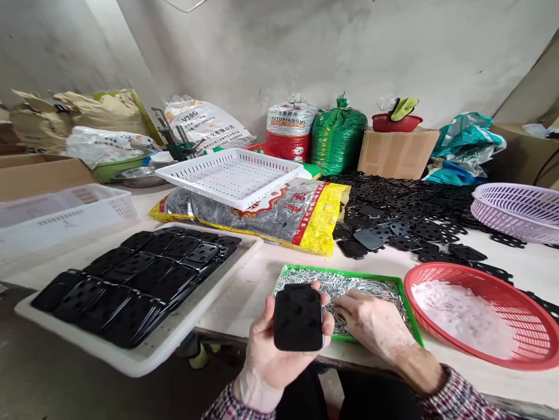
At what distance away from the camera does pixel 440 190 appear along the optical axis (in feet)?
2.347

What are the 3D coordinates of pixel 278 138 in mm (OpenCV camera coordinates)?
(0, -571, 1104)

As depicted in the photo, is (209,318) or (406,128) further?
(406,128)

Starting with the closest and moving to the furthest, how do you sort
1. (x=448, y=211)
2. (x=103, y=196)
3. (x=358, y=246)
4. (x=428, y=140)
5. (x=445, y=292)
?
(x=445, y=292)
(x=358, y=246)
(x=448, y=211)
(x=428, y=140)
(x=103, y=196)

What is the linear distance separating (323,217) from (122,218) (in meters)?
0.758

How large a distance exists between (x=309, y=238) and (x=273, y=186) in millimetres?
244

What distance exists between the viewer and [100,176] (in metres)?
1.171

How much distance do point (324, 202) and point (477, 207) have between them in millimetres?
516

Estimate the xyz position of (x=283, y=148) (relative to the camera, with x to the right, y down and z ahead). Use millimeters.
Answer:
(30, -499, 1123)

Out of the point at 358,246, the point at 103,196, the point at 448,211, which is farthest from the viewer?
the point at 103,196

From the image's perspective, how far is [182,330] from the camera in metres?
0.310

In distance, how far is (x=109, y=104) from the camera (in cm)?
128.2

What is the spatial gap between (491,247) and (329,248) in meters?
0.467

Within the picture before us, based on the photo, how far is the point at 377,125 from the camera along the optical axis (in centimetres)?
83.0

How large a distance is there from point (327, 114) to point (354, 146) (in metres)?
0.273

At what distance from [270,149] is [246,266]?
95.0cm

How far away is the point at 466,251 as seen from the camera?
0.433 metres

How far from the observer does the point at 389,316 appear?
24.8cm

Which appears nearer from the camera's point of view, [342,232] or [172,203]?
[342,232]

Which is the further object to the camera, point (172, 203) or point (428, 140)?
point (428, 140)

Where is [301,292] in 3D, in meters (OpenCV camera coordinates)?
(0.030, 0.143, 0.239)

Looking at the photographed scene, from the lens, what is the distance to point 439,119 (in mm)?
962

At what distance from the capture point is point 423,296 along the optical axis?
333 mm
